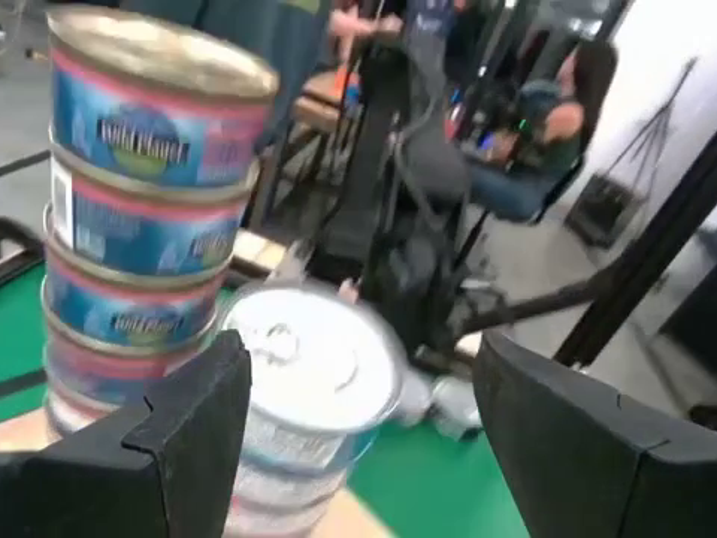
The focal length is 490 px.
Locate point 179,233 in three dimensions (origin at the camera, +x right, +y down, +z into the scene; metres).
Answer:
(-0.070, -0.014, 0.185)

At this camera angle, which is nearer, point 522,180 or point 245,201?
point 245,201

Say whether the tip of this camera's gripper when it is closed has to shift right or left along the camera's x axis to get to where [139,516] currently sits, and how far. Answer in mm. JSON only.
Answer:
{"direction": "left", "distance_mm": 25}

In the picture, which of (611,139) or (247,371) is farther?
(611,139)

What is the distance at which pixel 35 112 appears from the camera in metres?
2.889

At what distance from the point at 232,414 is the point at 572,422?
0.185 feet

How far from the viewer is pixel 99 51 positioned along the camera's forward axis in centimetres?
14.7

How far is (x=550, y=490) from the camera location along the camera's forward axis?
3.10 inches

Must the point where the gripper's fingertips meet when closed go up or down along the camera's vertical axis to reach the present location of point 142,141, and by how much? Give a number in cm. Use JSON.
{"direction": "up", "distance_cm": 6.4}

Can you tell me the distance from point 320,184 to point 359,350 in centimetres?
284.2

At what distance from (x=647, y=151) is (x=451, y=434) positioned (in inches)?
172.89

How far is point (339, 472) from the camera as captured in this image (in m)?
0.209

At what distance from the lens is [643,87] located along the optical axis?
161.98 inches

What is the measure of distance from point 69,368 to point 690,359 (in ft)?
11.851

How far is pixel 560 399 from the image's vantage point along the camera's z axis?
0.246 feet

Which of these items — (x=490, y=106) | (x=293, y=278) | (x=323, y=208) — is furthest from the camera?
(x=323, y=208)

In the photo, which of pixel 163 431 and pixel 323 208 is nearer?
pixel 163 431

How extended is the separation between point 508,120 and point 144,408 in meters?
2.544

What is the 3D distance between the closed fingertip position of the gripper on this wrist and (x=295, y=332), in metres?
0.103

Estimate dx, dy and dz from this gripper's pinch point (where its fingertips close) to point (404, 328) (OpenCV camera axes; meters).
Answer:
(0.039, 0.032, 0.323)

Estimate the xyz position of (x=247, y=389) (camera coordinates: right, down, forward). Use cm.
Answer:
(-2.3, 2.5, 9.7)

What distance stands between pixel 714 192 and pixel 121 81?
605mm

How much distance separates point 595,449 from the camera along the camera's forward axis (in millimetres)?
68

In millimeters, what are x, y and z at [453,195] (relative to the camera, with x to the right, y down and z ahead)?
(86, -68, 454)

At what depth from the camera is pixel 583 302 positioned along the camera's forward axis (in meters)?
0.635

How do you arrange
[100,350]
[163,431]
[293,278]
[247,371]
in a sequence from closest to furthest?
[163,431] < [247,371] < [100,350] < [293,278]

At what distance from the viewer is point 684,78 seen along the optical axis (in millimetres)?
3982
